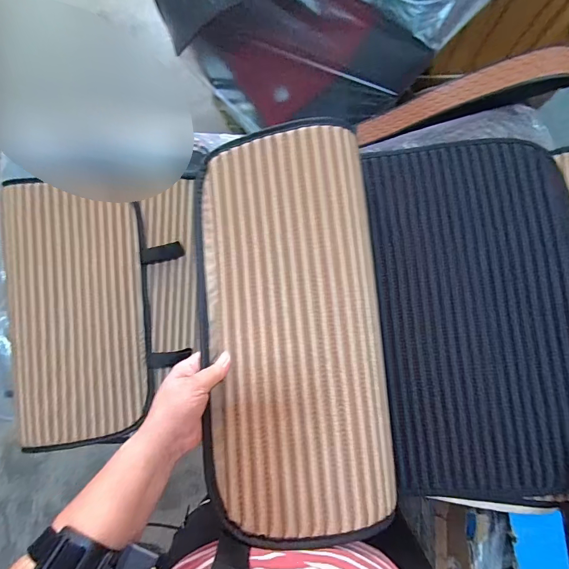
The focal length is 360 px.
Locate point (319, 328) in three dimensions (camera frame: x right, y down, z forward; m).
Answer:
(0.039, 0.048, 0.393)

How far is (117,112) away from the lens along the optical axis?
1415 mm

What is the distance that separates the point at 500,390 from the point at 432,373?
8.3cm

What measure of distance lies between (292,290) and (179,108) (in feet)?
4.33

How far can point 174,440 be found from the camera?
0.34 meters

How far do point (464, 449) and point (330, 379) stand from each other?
211mm

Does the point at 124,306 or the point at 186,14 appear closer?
the point at 124,306

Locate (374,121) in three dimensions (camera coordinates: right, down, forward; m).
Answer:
(0.176, -0.319, 0.702)

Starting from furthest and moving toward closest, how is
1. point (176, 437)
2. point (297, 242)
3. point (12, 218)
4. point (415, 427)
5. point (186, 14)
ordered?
1. point (186, 14)
2. point (12, 218)
3. point (415, 427)
4. point (297, 242)
5. point (176, 437)

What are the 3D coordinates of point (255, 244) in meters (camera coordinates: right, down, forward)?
(-0.034, -0.047, 0.426)

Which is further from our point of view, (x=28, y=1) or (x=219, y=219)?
(x=28, y=1)

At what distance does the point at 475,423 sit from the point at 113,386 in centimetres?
54.6

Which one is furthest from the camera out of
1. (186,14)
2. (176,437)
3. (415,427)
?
(186,14)

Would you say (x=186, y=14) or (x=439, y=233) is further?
(x=186, y=14)

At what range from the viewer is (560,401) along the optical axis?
437 mm

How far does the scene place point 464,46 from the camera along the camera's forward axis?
0.92 m

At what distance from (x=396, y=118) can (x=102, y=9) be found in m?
1.33

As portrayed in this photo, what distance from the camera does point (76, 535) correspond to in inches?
10.95

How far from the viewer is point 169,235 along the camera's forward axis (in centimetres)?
65.9

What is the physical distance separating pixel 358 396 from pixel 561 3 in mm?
1017

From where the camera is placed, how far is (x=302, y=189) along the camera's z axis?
421 mm

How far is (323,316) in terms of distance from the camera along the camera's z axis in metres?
0.39

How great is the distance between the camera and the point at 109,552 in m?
0.28
